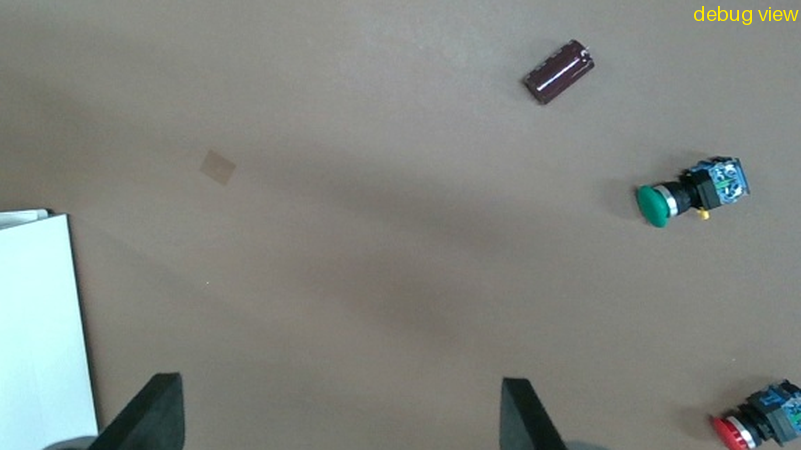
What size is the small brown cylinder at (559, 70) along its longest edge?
It comes to about 5.6 cm.
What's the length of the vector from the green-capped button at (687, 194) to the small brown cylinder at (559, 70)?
Somewhere around 14.9 cm.
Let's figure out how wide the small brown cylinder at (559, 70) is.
About 3.0 cm, judging by the image.
